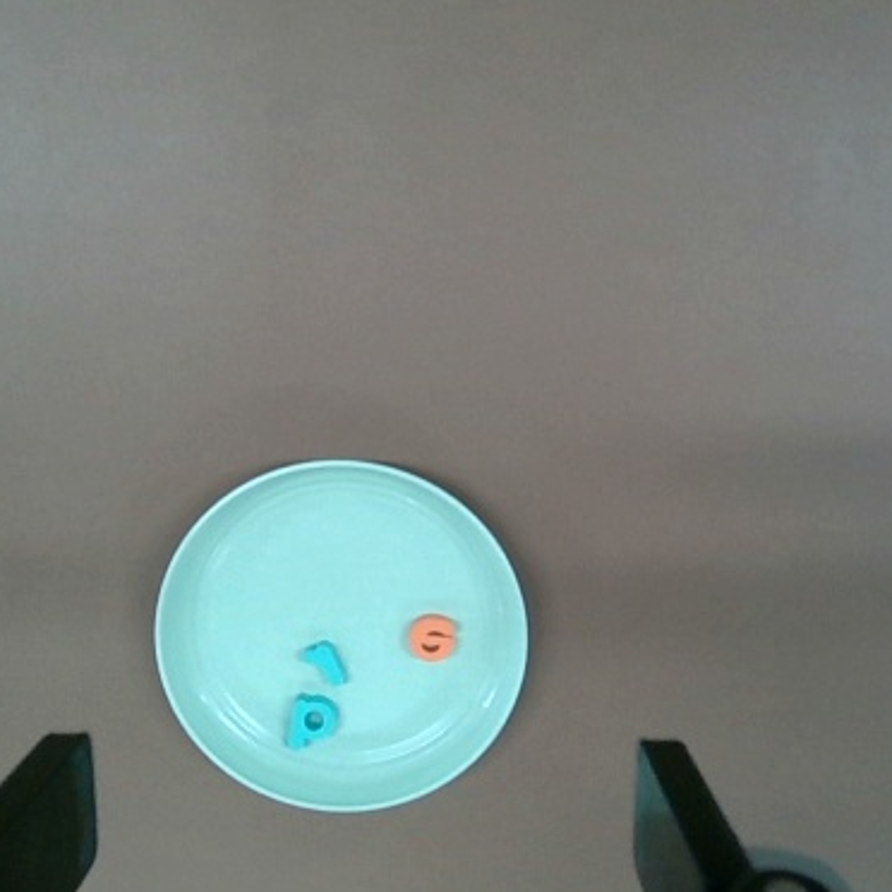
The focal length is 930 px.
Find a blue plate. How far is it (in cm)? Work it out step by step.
Pixel: (329, 552)
Edge pixels: (157, 635), (526, 635)
Apparent size = 526 - 157 = 369 px
Real size ≈ 19.7 cm
Depth = focal length * real size / apparent size = 930 * 19.7 / 369 = 49.7 cm
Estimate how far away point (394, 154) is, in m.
0.47
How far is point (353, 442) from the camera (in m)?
0.50
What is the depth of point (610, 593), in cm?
51.4
